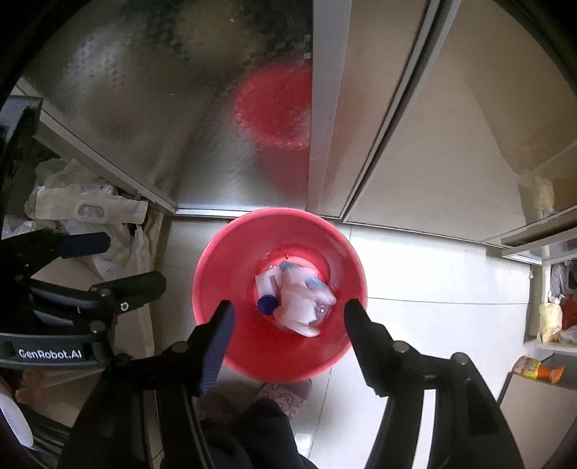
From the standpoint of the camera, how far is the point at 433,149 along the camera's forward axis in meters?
0.168

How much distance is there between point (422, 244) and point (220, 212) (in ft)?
1.564

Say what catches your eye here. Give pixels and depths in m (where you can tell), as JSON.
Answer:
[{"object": "orange-and-yellow packet", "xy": [537, 368]}, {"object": "white crumpled tissue", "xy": [301, 307], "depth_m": 0.366}]

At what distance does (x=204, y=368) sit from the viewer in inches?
2.60

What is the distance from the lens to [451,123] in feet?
0.411

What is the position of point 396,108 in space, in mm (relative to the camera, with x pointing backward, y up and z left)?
(-133, 107, -83)

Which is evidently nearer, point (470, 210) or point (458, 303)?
point (470, 210)

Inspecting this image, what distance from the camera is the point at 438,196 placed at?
0.259 m

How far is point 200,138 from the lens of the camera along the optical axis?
0.664 feet

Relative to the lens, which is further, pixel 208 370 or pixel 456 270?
pixel 456 270

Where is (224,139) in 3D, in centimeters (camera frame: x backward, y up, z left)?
(-20.5, 11.1, 6.9)

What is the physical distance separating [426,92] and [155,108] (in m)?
0.227

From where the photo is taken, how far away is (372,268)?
0.469 m

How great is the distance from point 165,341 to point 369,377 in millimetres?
545

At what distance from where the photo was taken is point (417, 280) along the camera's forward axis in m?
0.460

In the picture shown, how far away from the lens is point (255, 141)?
0.207 meters

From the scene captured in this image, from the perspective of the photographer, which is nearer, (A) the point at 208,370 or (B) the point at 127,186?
(A) the point at 208,370
